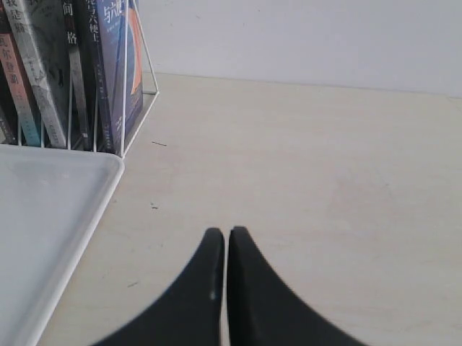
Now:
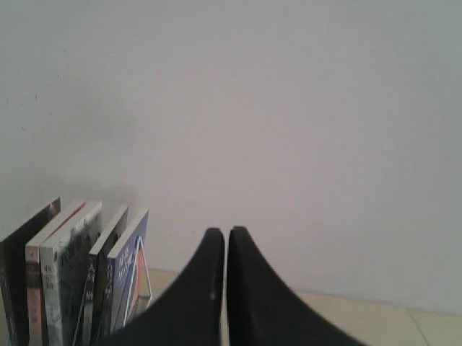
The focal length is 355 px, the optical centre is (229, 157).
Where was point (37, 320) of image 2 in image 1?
[18, 80]
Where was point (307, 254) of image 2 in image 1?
[335, 37]
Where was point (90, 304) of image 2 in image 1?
[76, 51]
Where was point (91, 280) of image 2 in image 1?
[69, 14]
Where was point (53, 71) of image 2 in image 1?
out of view
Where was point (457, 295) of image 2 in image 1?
out of view
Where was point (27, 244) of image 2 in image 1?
out of view
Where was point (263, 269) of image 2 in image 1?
on the gripper
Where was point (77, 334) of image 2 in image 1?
[72, 104]
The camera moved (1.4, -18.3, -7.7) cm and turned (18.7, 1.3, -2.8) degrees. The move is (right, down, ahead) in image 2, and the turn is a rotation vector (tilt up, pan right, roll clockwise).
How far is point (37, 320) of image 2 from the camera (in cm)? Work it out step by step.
Match in image 1: (18, 80)
Lens distortion: small
With the camera's turn undone = (18, 80) rotated by (-18.7, -1.3, 2.8) degrees = (13, 187)
Parallax in y = 187 - 320 = -133 px
Pixels from centre = 187 - 157 = 30 px
Depth = (focal length * move down - pixels from centre * move ahead) / parallax = (355 * (-18.3) - 30 * (-7.7)) / (-133) = (-6496.5 - (-231)) / (-133) = -6265.5 / (-133) = 47.1 cm
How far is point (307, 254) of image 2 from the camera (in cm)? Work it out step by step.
Match in image 1: (335, 37)
Lens distortion: small
With the camera's turn undone = (335, 37) rotated by (-18.7, -1.3, 2.8) degrees = (324, 162)
Parallax in y = 162 - 254 = -92 px
Pixels from centre = 162 - 157 = 5 px
Depth = (focal length * move down - pixels from centre * move ahead) / parallax = (355 * (-18.3) - 5 * (-7.7)) / (-92) = (-6496.5 - (-38.5)) / (-92) = -6458 / (-92) = 70.2 cm
